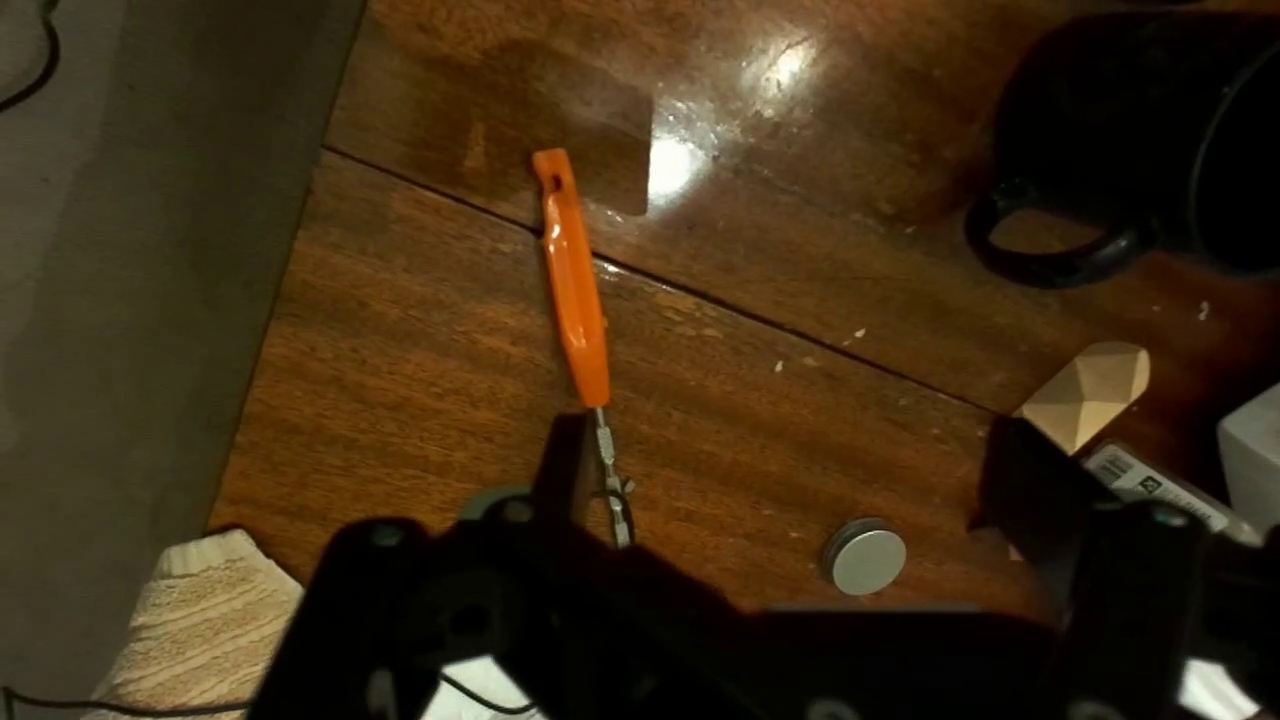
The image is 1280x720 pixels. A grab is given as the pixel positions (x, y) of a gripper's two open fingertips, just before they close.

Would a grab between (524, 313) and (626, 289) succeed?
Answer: Yes

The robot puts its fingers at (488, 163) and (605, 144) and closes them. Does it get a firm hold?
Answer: No

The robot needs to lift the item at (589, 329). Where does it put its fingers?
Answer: [[521, 290], [619, 271]]

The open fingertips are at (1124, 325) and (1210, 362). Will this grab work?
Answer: No

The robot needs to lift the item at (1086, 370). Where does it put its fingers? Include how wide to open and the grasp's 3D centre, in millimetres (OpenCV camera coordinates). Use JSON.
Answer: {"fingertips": [[1068, 328], [1155, 371]], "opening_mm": 67, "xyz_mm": [231, -6, 364]}

